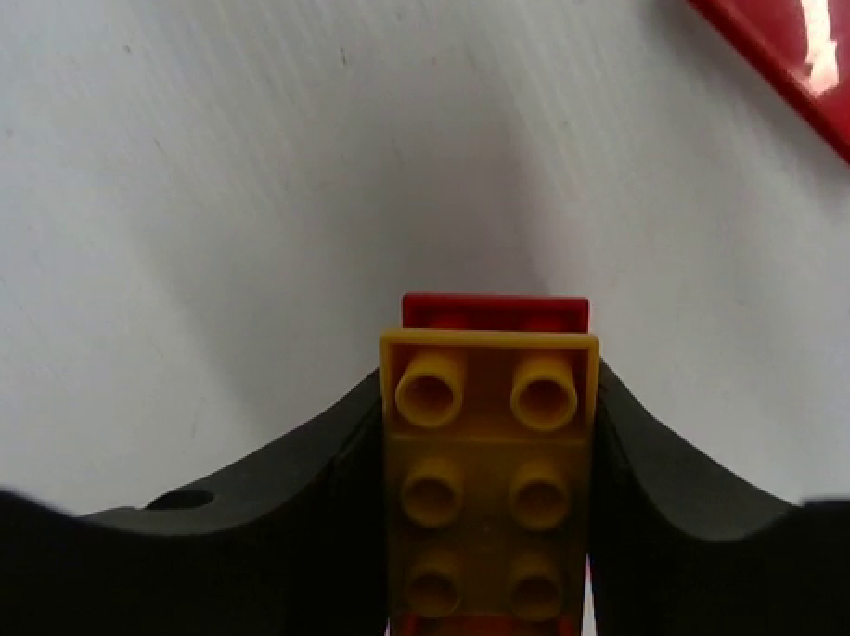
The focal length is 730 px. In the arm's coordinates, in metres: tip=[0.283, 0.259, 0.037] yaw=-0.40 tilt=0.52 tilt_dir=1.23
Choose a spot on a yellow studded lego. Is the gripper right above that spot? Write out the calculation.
Yellow studded lego: at (487, 410)
Where the gripper would land: (496, 367)
Error right in the picture ≈ 0.002 m
Error up in the picture ≈ 0.012 m (measured parallel to the ground, though from here the point appears below the landing spot)
Picture right, in the arm's axes = (cos(yaw), sin(yaw)) = (cos(-0.40), sin(-0.40)) = (0.921, -0.389)
Picture up, in the arm's axes = (-sin(yaw), cos(yaw)) = (0.389, 0.921)
Move = error right × picture right + error up × picture up = 0.002 × (0.921, -0.389) + 0.012 × (0.389, 0.921) = (0.007, 0.010) m
Target = tip + move = (0.283, 0.259) + (0.007, 0.010) = (0.290, 0.269) m
Distance to move = √(0.007² + 0.010²) = 0.012 m
Lined up (within 0.02 m)? 0.012 < 0.02, so yes
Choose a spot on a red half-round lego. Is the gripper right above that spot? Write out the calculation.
Red half-round lego: at (797, 6)
Where the gripper would land: (496, 367)
Error right in the picture ≈ 0.049 m
Error up in the picture ≈ 0.069 m
Picture right, in the arm's axes = (cos(yaw), sin(yaw)) = (cos(-0.40), sin(-0.40)) = (0.921, -0.389)
Picture up, in the arm's axes = (-sin(yaw), cos(yaw)) = (0.389, 0.921)
Move = error right × picture right + error up × picture up = 0.049 × (0.921, -0.389) + 0.069 × (0.389, 0.921) = (0.072, 0.044) m
Target = tip + move = (0.283, 0.259) + (0.072, 0.044) = (0.355, 0.303) m
Distance to move = √(0.072² + 0.044²) = 0.084 m
Lined up (within 0.02 m)? 0.084 ≥ 0.02, so no
